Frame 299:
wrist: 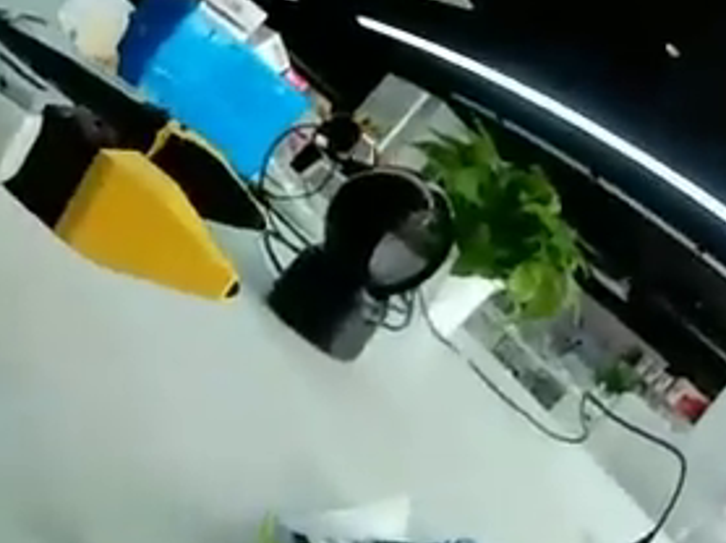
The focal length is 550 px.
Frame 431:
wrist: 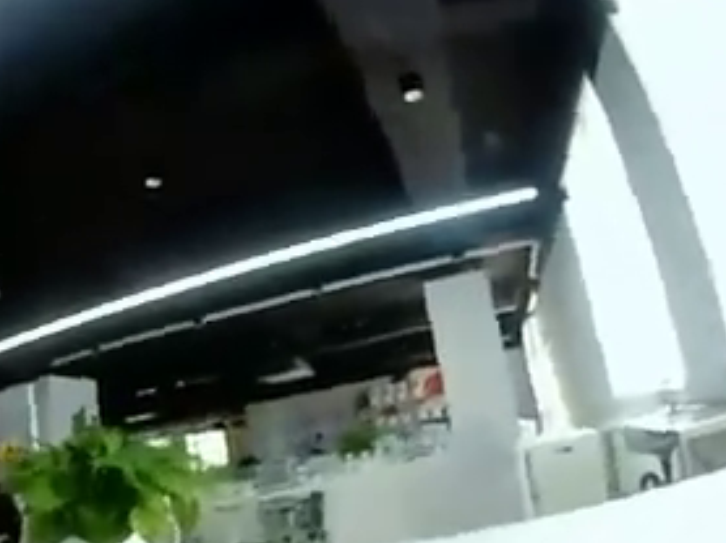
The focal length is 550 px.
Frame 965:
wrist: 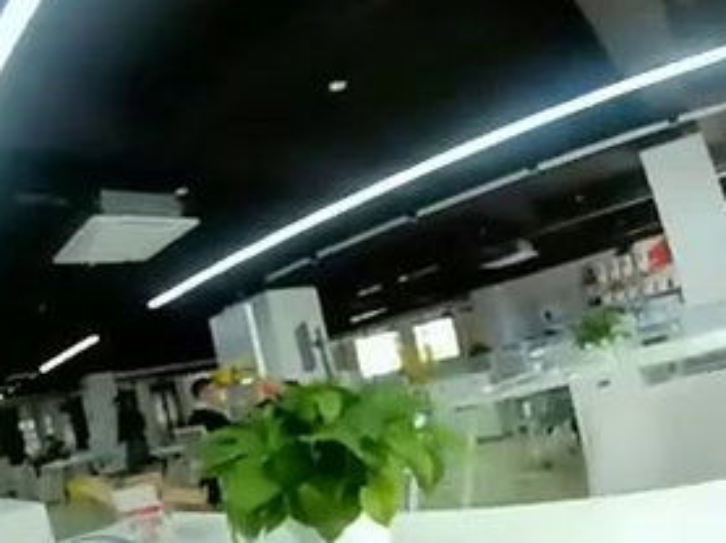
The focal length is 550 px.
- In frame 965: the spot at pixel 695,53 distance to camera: 311.4 centimeters
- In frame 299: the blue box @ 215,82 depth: 58.7 centimeters
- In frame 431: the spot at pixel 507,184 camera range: 407.0 centimeters
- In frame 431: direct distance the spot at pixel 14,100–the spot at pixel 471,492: 268.2 centimeters
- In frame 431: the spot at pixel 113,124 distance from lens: 267.8 centimeters
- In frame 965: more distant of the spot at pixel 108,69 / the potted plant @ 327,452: the spot at pixel 108,69
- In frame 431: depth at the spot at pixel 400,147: 343.6 centimeters
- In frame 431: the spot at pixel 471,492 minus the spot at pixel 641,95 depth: -122.0 centimeters
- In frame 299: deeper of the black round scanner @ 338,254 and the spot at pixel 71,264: the black round scanner @ 338,254
